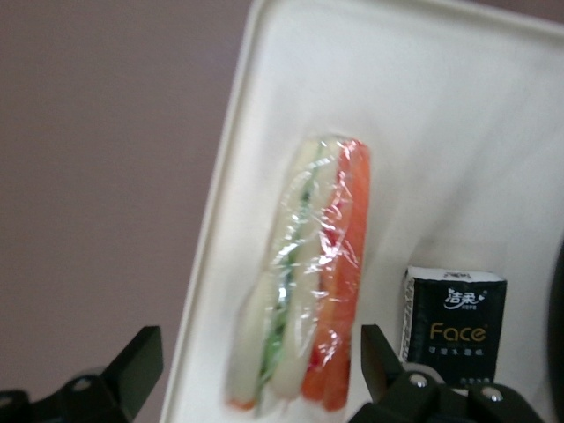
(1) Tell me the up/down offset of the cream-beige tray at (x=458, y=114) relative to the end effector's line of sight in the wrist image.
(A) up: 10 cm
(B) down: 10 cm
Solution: (A) up: 10 cm
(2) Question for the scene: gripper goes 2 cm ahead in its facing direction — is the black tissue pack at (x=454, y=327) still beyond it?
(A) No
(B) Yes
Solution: (B) Yes
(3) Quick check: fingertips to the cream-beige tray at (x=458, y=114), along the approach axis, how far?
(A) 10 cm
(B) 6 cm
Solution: (B) 6 cm
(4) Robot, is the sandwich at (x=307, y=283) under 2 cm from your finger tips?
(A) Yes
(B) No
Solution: (B) No
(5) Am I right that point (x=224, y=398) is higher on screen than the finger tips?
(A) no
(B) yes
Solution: (A) no
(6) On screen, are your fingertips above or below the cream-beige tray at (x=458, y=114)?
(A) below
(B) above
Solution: (A) below
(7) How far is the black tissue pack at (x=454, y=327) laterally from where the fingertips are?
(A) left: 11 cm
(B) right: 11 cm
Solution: (B) right: 11 cm
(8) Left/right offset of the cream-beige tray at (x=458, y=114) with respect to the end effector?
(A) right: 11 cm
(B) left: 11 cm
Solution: (A) right: 11 cm
